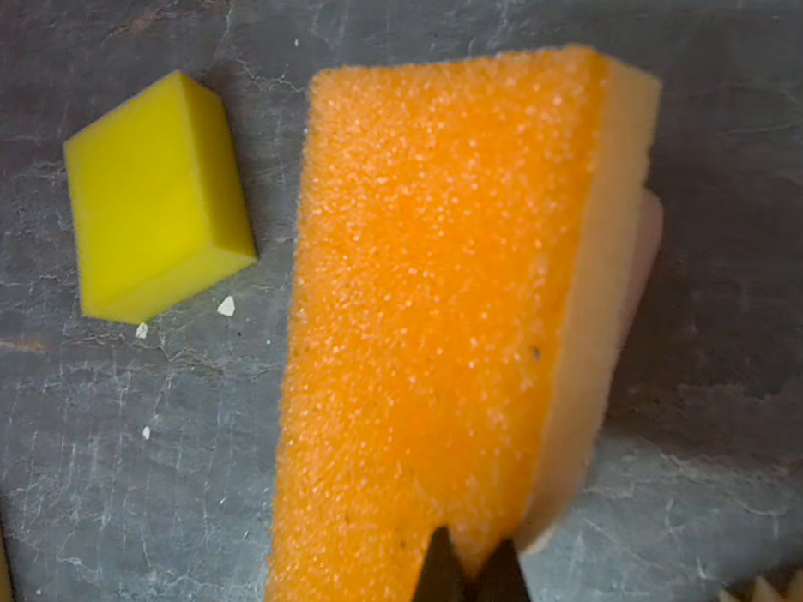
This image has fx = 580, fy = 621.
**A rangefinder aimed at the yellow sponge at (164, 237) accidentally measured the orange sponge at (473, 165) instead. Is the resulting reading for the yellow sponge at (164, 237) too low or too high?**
too low

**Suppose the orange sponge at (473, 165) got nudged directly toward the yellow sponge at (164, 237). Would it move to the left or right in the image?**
left

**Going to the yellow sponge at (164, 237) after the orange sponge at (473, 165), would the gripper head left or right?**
left

